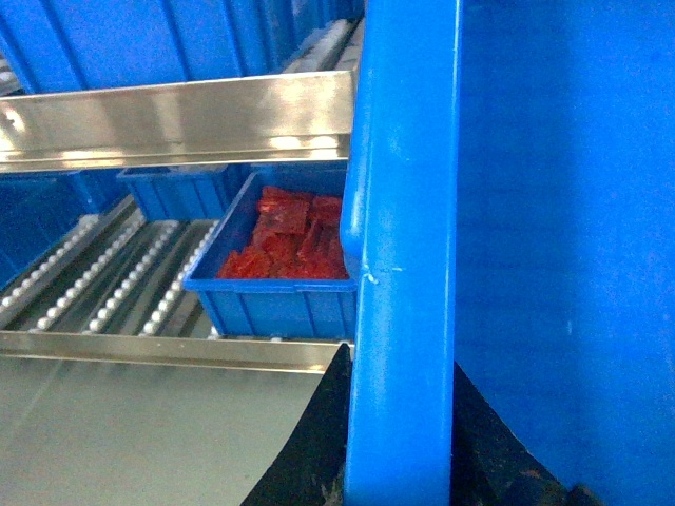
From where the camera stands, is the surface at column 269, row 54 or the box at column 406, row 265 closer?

The box at column 406, row 265 is the nearer one.

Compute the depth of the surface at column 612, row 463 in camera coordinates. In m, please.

About 0.190 m.

